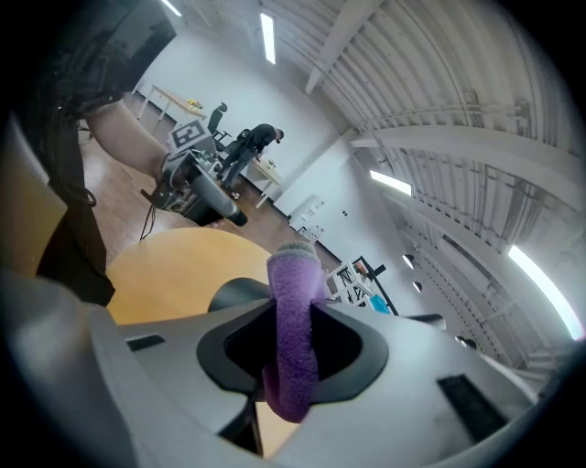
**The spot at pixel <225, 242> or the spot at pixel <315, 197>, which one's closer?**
The spot at pixel <225, 242> is nearer the lens.

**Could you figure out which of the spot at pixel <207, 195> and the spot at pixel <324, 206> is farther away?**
Looks like the spot at pixel <324, 206>.

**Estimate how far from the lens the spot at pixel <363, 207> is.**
About 394 cm from the camera.

